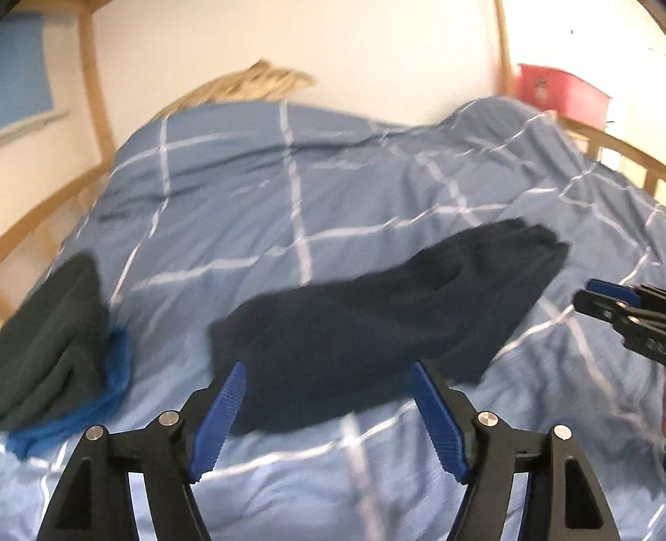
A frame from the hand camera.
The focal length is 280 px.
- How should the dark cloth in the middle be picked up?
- Pinch a raised fold of the cloth and lift slowly, without catching the bedding underneath.
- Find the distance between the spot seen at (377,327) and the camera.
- It's about 26.8 cm away.
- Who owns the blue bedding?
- I can't tell from the photo who owns it.
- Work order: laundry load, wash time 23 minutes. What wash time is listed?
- 23 minutes
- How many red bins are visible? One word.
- One
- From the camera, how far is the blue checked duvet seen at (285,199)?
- The blue checked duvet seen at (285,199) sits about 50.6 cm away.
